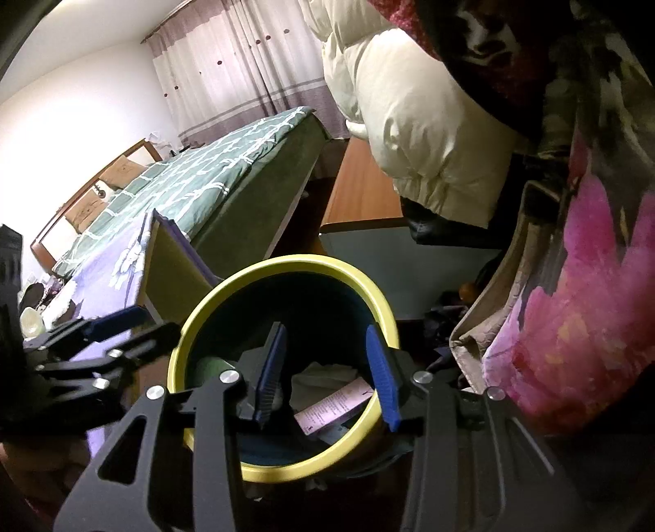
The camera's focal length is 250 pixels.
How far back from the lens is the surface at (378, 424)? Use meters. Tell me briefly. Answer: That's 0.141 m.
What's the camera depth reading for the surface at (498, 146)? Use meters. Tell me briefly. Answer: It's 0.093 m away.
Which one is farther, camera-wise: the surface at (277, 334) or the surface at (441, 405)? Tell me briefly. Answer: The surface at (277, 334), I'd say.
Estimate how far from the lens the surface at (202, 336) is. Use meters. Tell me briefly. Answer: Depth: 0.260 m.
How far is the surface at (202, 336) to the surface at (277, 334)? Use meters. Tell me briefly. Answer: The distance is about 0.201 m.
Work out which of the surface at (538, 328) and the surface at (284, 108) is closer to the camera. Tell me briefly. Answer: I'd say the surface at (538, 328).
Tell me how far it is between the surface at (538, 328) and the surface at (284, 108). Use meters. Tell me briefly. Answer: Straight line: 2.994 m.
